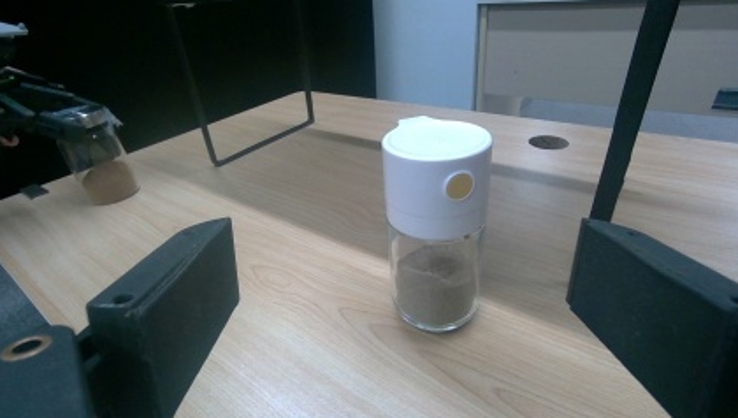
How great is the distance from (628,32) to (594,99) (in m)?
0.252

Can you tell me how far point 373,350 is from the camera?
10.27 inches

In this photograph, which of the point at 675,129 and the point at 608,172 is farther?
the point at 675,129

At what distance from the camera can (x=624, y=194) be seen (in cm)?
41.7

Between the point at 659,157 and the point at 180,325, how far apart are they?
0.590 metres

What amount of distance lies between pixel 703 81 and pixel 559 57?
473 millimetres

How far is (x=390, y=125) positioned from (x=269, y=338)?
1.536 feet

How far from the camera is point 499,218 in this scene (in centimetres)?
38.9

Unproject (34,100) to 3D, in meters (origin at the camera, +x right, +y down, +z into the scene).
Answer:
(-0.412, -0.133, 0.465)

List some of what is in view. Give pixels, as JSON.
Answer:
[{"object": "glass shaker", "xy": [434, 222]}]

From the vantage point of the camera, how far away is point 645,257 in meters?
0.076

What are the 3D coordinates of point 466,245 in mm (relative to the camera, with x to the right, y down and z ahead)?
(60, 22, 235)

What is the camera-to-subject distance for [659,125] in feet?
4.917

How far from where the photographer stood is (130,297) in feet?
0.202

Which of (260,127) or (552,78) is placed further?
(552,78)

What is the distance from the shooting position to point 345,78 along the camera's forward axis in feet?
5.958

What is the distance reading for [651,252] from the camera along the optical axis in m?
0.077

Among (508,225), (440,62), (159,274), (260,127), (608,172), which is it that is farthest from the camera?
(440,62)
